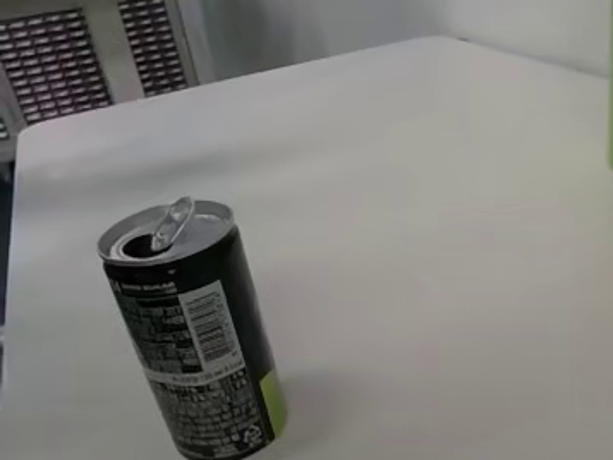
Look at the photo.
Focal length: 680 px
Planning a pinch grasp on the can @ (188,294): how wide is it, in cm?
4.9 cm
What's the real length of the can @ (188,294), longest dimension, in cm?
11.1 cm
Please tell me the depth of the can @ (188,294) as seen from the camera. (Unit: cm)
24.7 cm
